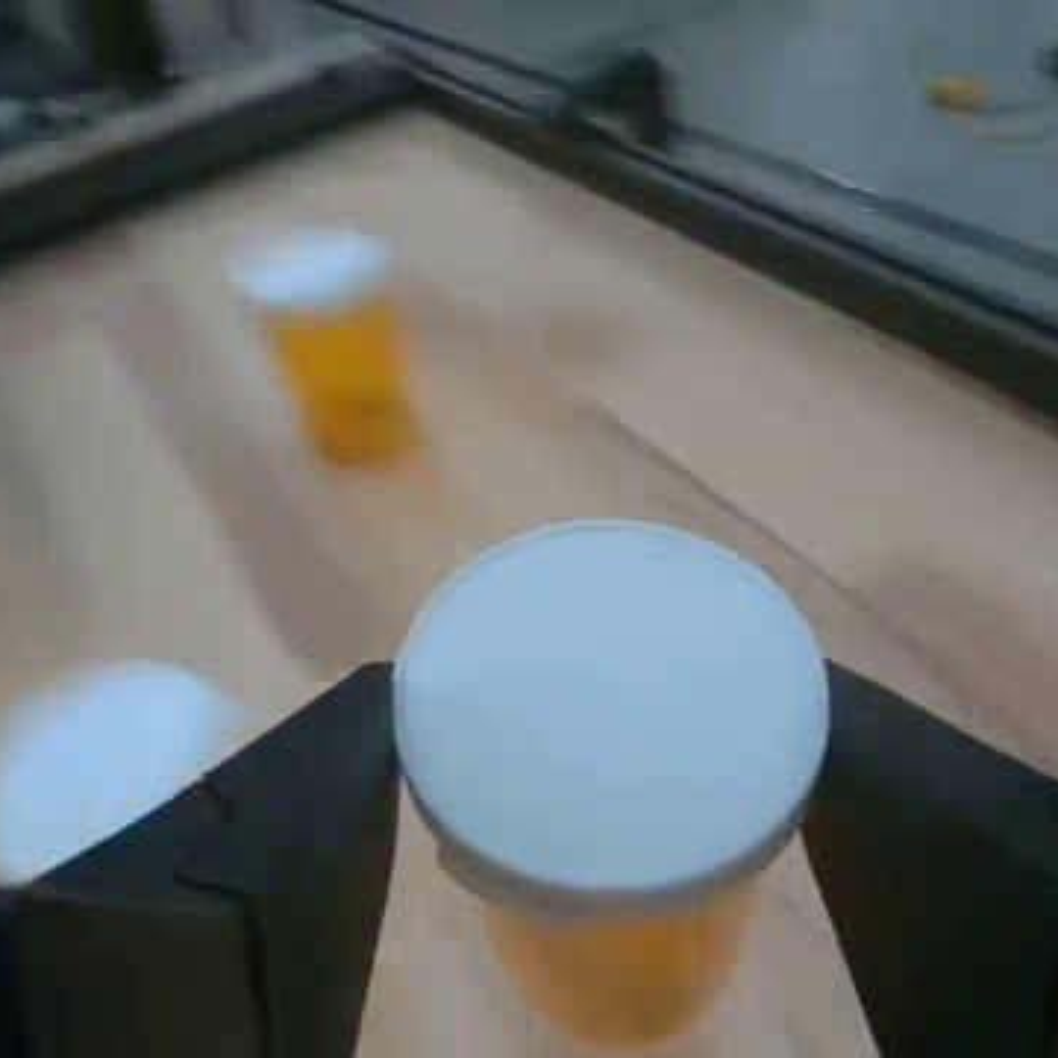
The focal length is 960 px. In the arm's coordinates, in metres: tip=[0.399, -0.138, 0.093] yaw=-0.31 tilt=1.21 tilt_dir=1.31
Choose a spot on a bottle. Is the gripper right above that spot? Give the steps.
Bottle: at (609, 747)
Spot straight below the gripper: (599, 701)
Gap right in the picture ≈ 0.001 m
Gap up in the picture ≈ -0.016 m
Picture right, in the arm's axes = (cos(yaw), sin(yaw)) = (cos(-0.31), sin(-0.31)) = (0.952, -0.305)
Picture up, in the arm's axes = (-sin(yaw), cos(yaw)) = (0.305, 0.952)
Move = gap right × picture right + gap up × picture up = 0.001 × (0.952, -0.305) + (-0.016) × (0.305, 0.952) = (-0.004, -0.016) m
Target = tip + move = (0.399, -0.138) + (-0.004, -0.016) = (0.395, -0.154) m
Length of the move = √((-0.004)² + (-0.016)²) = 0.016 m
Lined up (within 0.02 m)? 0.016 < 0.02, so yes
